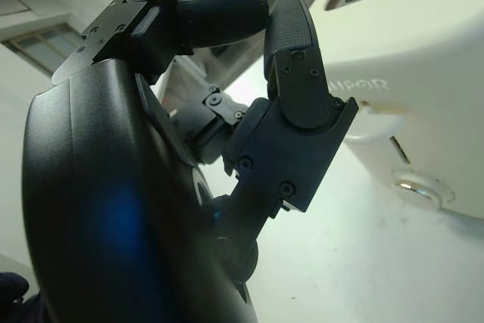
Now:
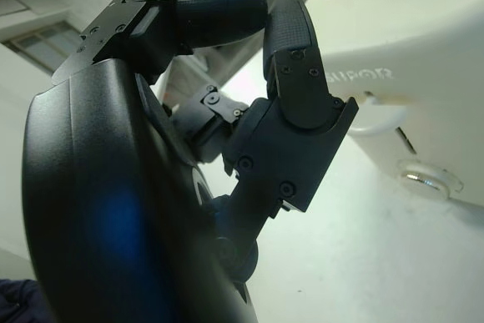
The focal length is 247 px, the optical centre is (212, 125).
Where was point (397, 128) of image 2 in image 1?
[391, 138]
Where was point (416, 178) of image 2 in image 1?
[410, 187]
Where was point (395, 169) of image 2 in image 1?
[389, 178]
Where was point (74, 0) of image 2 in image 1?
[76, 3]
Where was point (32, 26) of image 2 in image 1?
[32, 27]
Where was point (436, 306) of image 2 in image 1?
[428, 315]
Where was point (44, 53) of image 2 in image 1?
[44, 55]
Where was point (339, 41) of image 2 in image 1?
[337, 51]
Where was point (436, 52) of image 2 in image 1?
[430, 64]
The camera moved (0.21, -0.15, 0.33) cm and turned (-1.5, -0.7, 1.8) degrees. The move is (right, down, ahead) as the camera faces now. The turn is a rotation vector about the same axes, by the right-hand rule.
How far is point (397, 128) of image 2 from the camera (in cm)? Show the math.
Same point in image 1: (391, 138)
Lens distortion: small
Without the rotation = (391, 138) rotated by (1.5, 0.7, -1.8) degrees = (396, 126)
Shift in y = 126 − 128 = -2 px, too small to triangulate
Estimated depth ≈ 15.3 cm
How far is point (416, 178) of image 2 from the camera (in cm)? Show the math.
Same point in image 1: (410, 187)
Lens distortion: small
Without the rotation = (410, 187) rotated by (1.5, 0.7, -1.8) degrees = (416, 174)
Shift in y = 174 − 178 = -4 px, too small to triangulate
Estimated depth ≈ 16.5 cm
